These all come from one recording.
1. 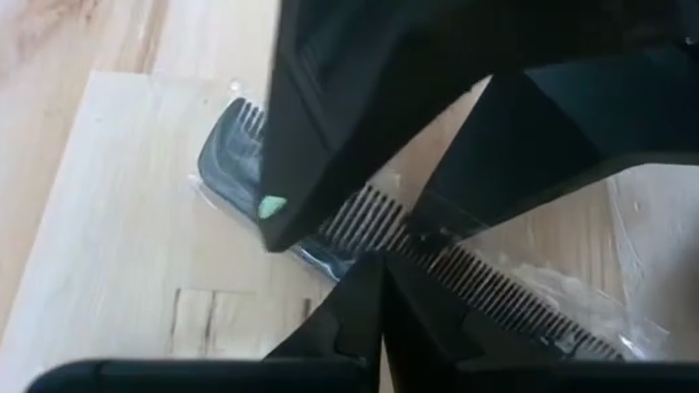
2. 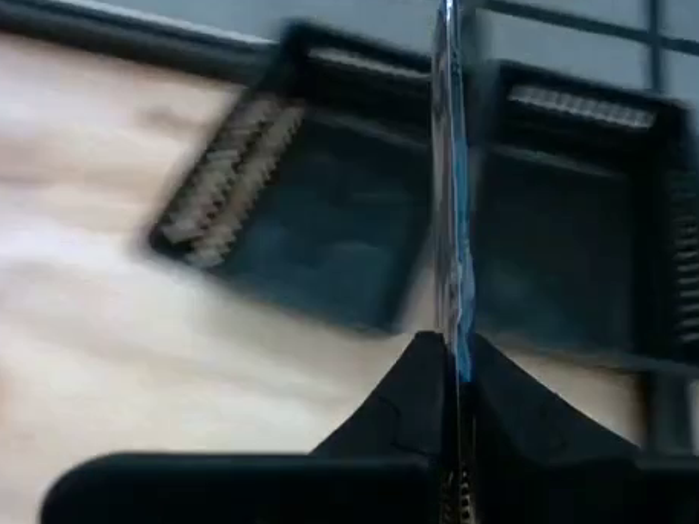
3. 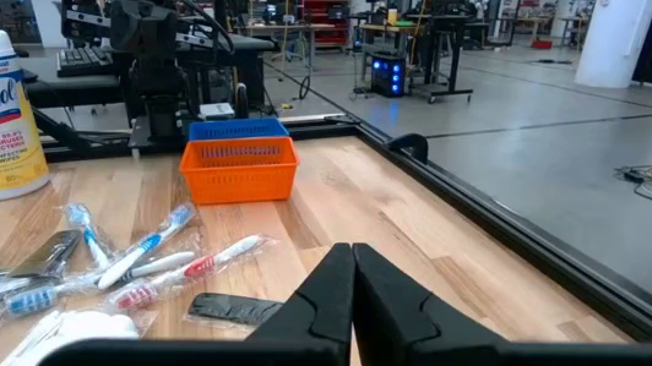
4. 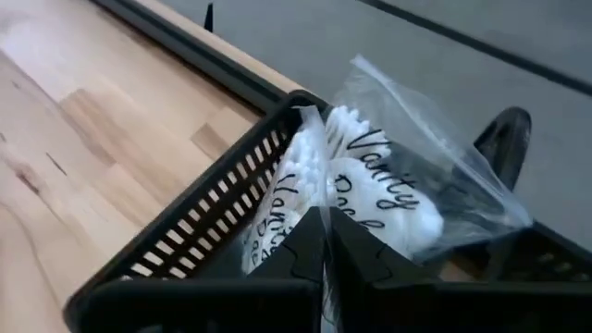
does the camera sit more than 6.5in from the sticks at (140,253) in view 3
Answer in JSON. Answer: {"answer": true}
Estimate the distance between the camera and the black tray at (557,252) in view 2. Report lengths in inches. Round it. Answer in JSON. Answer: {"answer_in": 10}
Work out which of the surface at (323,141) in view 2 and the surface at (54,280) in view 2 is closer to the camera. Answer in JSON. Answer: {"answer": "surface at (54,280) in view 2"}
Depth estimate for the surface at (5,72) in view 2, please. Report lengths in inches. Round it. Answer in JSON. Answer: {"answer_in": 13}
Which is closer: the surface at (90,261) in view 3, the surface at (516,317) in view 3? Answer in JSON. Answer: {"answer": "surface at (516,317) in view 3"}
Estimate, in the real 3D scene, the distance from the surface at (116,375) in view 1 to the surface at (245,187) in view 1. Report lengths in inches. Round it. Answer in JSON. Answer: {"answer_in": 4}
